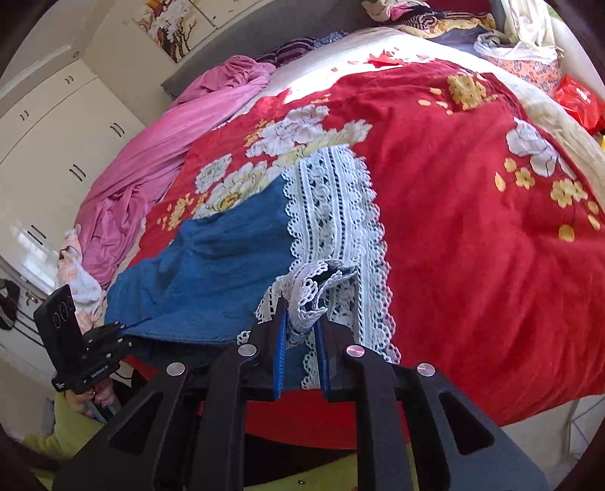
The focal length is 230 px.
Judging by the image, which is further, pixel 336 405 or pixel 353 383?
pixel 336 405

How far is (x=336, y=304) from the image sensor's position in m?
0.15

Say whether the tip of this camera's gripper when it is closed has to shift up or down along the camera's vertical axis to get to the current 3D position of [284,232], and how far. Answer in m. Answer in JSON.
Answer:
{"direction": "up", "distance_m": 0.049}

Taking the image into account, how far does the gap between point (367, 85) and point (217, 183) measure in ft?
1.11

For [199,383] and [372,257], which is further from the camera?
[372,257]

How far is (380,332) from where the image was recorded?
0.430 feet

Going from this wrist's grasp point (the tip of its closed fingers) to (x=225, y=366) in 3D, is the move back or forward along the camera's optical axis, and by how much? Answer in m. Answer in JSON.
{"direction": "back", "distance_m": 0.063}

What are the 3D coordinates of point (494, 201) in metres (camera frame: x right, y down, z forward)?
(0.151, -0.036, 0.130)

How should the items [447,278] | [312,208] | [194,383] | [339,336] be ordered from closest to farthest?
[194,383], [339,336], [447,278], [312,208]

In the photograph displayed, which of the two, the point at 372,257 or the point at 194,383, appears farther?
the point at 372,257

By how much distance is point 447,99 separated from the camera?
0.720ft

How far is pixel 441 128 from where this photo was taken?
0.614ft

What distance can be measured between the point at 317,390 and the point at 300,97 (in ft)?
1.92

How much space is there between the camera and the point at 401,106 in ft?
0.76

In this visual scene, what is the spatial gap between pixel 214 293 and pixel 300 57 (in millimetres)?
1716

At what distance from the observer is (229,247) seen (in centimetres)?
24.3

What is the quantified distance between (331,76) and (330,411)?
2.218ft

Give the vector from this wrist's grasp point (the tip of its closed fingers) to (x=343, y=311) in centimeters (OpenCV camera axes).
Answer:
(2.7, 0.4, 1.5)

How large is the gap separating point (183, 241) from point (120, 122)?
3.04 meters

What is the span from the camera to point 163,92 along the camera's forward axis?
6.142 ft

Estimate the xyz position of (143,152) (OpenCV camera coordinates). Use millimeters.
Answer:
(-595, -360, 673)

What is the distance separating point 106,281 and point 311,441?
0.83 meters

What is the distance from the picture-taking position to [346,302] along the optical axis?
0.15 meters

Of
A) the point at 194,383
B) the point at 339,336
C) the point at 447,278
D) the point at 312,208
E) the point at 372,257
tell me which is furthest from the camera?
the point at 312,208

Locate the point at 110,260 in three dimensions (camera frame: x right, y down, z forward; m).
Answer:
(-0.674, 0.044, 0.616)

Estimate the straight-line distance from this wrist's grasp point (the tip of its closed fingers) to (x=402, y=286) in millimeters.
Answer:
69

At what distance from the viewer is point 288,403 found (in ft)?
0.50
